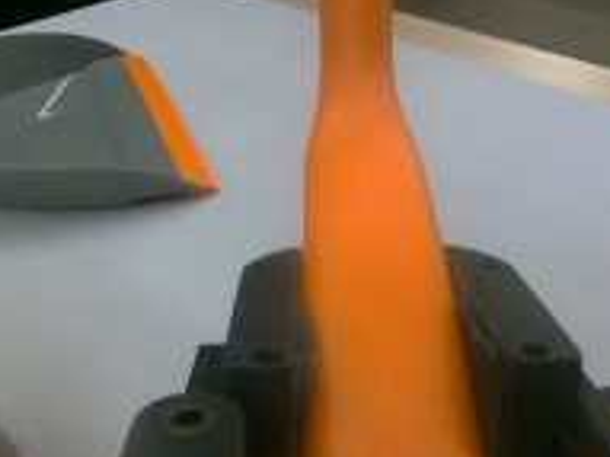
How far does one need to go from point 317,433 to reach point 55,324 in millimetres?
191

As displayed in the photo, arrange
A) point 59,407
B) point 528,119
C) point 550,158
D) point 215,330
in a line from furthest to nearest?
1. point 528,119
2. point 550,158
3. point 215,330
4. point 59,407

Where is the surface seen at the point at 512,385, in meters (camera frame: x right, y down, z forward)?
(0.023, 0.017, 0.075)

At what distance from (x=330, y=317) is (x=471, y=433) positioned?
2.3 centimetres

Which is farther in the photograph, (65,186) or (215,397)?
(65,186)

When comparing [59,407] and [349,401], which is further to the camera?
[59,407]

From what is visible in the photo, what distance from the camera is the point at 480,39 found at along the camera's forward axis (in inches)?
21.01

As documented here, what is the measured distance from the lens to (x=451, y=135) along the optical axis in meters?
0.359

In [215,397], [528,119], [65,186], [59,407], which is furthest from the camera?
[528,119]

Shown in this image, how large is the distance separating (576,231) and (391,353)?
226mm

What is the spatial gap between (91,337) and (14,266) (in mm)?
59

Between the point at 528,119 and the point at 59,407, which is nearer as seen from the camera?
the point at 59,407

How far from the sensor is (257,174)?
332mm

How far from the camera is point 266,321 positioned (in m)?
0.086

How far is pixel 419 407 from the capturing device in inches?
3.14

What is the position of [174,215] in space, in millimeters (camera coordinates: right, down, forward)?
(-57, -5, 304)

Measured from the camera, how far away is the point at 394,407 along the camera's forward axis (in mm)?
80

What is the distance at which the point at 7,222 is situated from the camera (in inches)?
11.95

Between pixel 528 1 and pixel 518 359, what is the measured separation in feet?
5.095

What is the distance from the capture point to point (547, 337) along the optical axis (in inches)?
3.09

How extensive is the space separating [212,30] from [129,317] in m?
0.309

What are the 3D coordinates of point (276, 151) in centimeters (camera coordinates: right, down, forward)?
(-1.4, -3.8, 34.9)

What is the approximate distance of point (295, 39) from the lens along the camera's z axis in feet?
1.584
